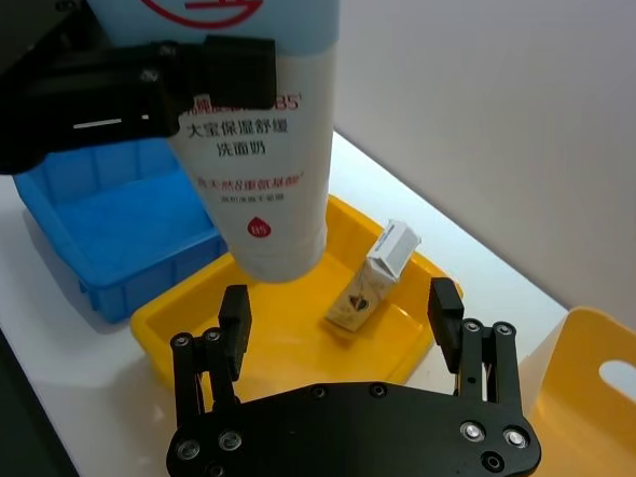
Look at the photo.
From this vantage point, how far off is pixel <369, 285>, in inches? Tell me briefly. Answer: About 14.2 in from the camera.
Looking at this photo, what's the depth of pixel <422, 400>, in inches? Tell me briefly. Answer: Depth: 4.5 in.
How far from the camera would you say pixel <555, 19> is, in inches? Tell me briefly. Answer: About 16.1 in.
